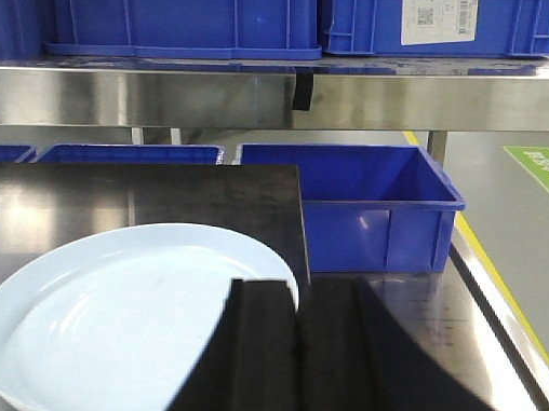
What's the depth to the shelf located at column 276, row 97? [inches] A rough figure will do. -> 21 in, roughly.
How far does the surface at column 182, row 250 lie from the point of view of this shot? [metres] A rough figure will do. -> Depth: 0.42 m.
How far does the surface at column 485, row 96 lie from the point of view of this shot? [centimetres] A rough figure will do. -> It's 53 cm away.
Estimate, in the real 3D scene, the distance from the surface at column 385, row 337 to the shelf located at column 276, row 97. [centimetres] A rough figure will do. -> I get 46 cm.
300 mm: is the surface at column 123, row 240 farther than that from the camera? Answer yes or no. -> Yes
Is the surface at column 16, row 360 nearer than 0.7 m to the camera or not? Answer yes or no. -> Yes
